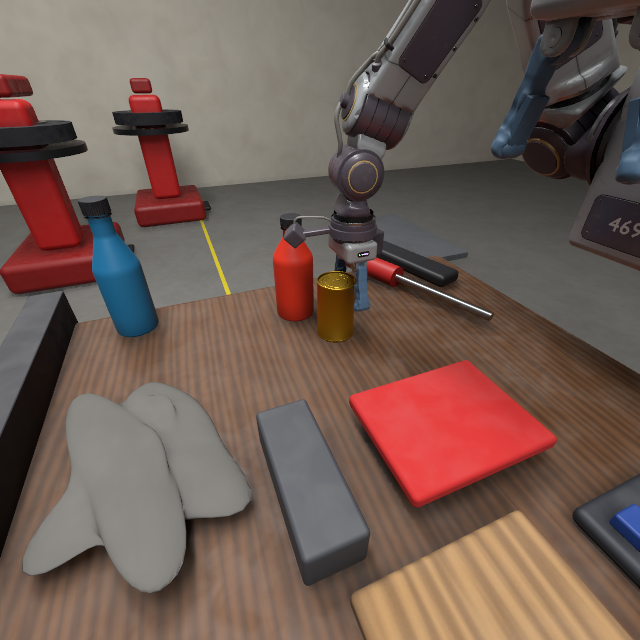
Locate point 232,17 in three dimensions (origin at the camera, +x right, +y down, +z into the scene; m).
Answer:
(-1.076, -3.719, 4.253)

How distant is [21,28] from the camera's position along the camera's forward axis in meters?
3.66

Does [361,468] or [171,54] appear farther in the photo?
[171,54]

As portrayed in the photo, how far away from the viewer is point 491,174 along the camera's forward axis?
5.76m

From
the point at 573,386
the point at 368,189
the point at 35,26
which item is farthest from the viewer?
the point at 35,26

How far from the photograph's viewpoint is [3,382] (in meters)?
0.41

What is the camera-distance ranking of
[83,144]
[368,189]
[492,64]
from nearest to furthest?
[368,189], [83,144], [492,64]

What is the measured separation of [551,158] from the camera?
44.5 cm

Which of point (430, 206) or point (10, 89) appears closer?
point (10, 89)

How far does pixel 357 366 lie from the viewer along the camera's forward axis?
1.705ft

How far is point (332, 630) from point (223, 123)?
557.7cm

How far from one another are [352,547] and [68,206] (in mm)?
3092

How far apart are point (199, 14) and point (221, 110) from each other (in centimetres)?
98.8

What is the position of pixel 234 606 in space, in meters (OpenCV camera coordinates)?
(-0.069, 0.232, 0.280)

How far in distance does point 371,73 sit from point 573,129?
0.25 m

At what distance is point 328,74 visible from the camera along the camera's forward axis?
16.293 feet

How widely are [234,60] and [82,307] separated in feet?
12.95

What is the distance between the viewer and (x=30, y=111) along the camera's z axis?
7.238ft

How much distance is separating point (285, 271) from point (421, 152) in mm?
6566

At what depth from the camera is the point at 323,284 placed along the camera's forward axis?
533 millimetres

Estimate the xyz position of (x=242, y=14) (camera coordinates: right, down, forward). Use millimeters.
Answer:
(-957, -3774, 4273)

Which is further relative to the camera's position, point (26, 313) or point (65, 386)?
point (26, 313)

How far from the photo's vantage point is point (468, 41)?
546.0cm
